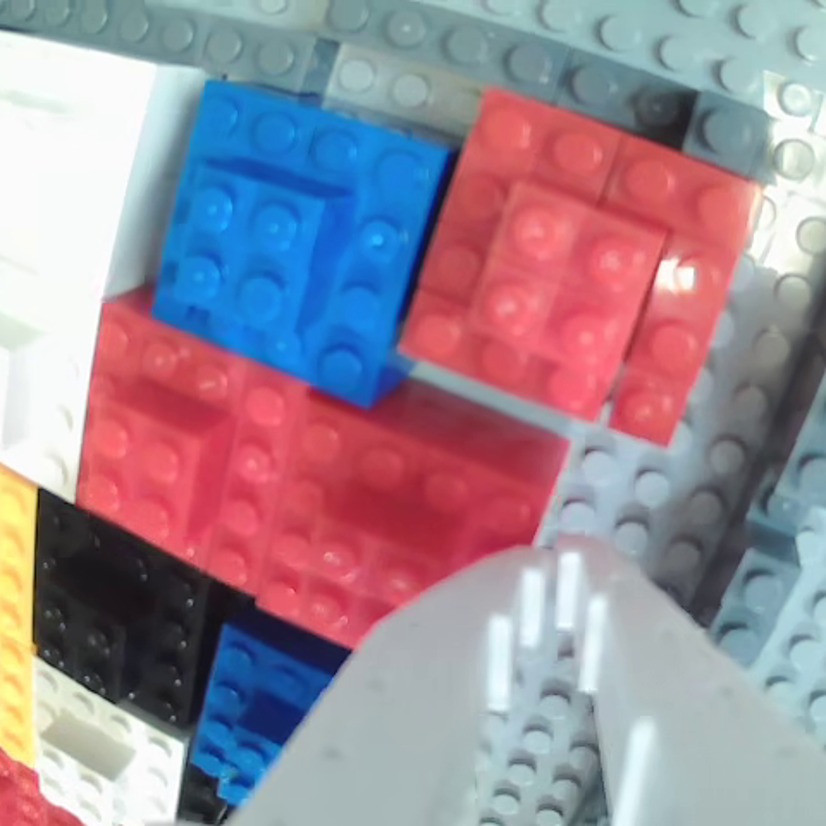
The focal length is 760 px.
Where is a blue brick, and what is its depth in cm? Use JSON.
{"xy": [303, 205], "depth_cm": 8.7}
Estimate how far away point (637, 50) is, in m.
0.102
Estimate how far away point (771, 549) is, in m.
0.097
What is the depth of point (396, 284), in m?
0.095
